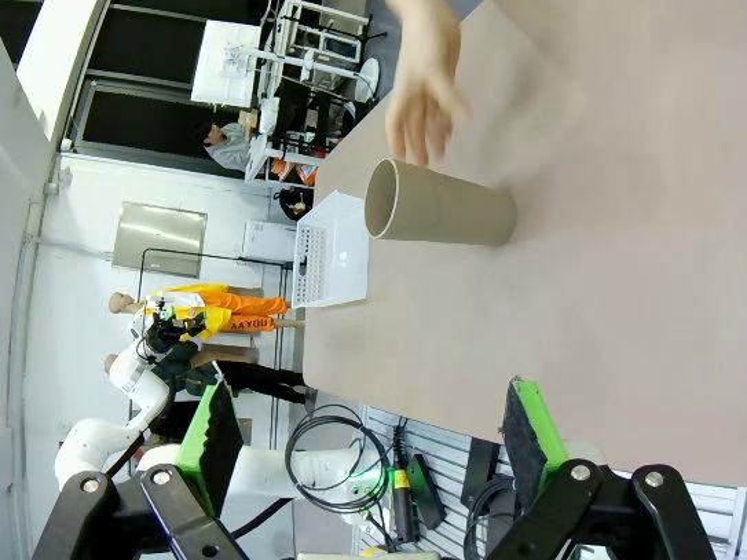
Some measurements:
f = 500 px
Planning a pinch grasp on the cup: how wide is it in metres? 0.069 m
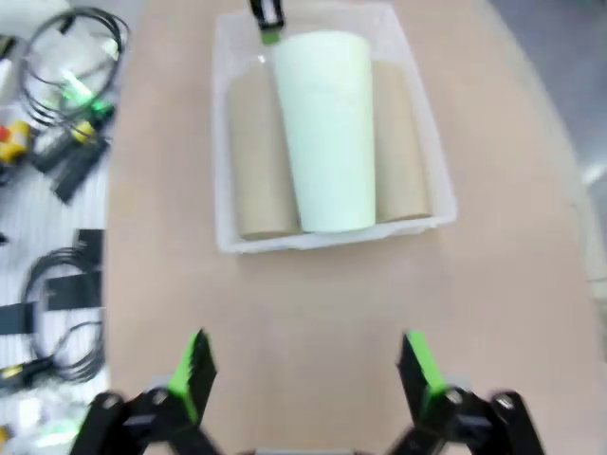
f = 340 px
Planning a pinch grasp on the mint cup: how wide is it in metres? 0.070 m
